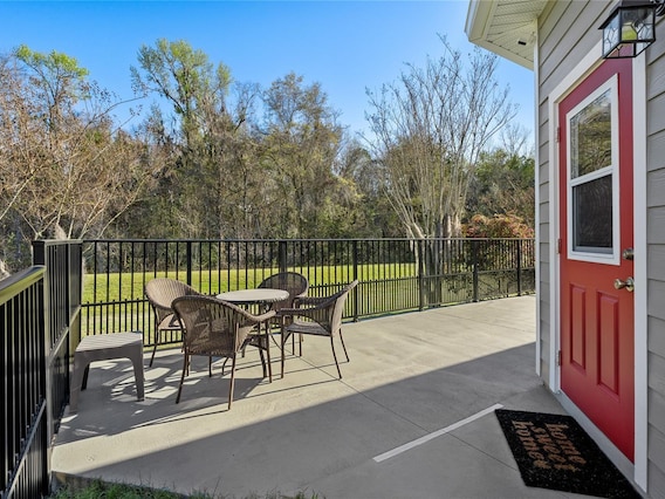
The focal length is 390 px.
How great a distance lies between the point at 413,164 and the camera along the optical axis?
7.87m

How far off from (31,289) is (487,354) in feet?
12.2

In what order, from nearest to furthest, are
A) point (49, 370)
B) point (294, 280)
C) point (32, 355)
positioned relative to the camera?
point (32, 355) → point (49, 370) → point (294, 280)

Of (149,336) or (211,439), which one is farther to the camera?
(149,336)

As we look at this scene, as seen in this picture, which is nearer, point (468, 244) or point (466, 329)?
point (466, 329)

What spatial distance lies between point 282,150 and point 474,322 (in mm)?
9396

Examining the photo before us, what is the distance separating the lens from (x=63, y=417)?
2.54 m

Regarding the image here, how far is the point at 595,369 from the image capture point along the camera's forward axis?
221cm

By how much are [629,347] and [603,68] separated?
1462mm

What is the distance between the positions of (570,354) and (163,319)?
10.7ft

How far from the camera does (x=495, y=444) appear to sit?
215 cm

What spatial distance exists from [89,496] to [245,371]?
1.74 meters

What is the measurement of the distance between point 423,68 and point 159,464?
7794mm

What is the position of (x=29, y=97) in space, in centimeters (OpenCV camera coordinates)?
(-541, -271, 697)

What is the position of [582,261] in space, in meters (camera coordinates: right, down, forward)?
(1.54, 0.08, 2.36)

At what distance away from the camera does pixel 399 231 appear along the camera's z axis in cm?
1240

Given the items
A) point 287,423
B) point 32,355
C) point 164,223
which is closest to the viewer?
point 32,355

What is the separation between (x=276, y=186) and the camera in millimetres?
12961

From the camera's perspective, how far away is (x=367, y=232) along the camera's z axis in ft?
45.8

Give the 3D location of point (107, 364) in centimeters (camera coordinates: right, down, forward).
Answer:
(-211, 108, 364)

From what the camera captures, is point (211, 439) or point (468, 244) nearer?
point (211, 439)

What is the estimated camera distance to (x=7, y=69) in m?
6.86

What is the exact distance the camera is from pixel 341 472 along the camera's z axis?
6.27 ft
